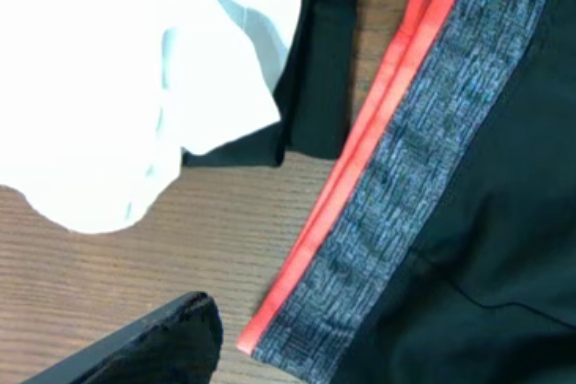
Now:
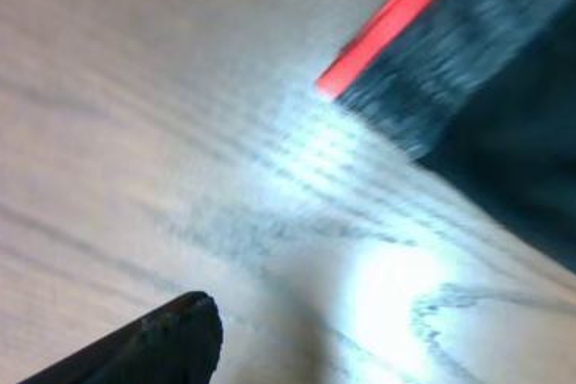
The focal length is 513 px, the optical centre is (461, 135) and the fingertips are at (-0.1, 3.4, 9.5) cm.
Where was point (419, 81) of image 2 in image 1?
[314, 325]
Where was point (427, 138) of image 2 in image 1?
[326, 373]
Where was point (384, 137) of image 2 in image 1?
[294, 377]
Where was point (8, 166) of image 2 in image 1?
out of view
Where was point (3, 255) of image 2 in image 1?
out of view
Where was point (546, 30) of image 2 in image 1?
[404, 262]
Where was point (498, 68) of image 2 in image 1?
[374, 300]
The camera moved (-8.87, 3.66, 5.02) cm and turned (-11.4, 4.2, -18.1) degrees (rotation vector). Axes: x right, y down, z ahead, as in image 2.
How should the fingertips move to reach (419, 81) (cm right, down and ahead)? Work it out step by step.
Same point in image 1: (314, 325)
Lens distortion: small
Corrected for the turn = (314, 325) rotated by (11.4, -4.2, 18.1) degrees = (244, 162)
Parallax in x = 244 - 419 = -175 px
Pixels from centre = 244 - 461 = -217 px
Depth = (focal length * move right - pixels from centre * move ahead) / parallax = (513 * (-8.87) - (-217) * 5.02) / (-175) = (-4550.31 - (-1089.34)) / (-175) = -3460.97 / (-175) = 19.8 cm
Right of the camera = (x - centre x) * depth / focal length = (419 - 461) * 19.8 / 513 = -1.6 cm
Down from the camera = (y - centre y) * depth / focal length = (81 - 135) * 19.8 / 513 = -2.1 cm
From the fingertips = (right, down, depth) - fingertips = (-1.6, -2.1, 19.8) - (-0.1, 3.4, 9.5) = (-1.5, -5.5, 10.3) cm
Is that point where the fingertips would close? no
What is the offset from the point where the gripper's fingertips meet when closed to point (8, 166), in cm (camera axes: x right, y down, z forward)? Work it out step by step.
Same point in image 1: out of view, so can't triangulate
Depth by eye ~ 21.7 cm
Right of the camera ~ -19.5 cm
Down from the camera ~ 1.3 cm
From the fingertips = (right, down, depth) - fingertips = (-19.5, 1.3, 21.7) - (-0.1, 3.4, 9.5) = (-19.4, -2.1, 12.2) cm
Is that point where the fingertips would close? no
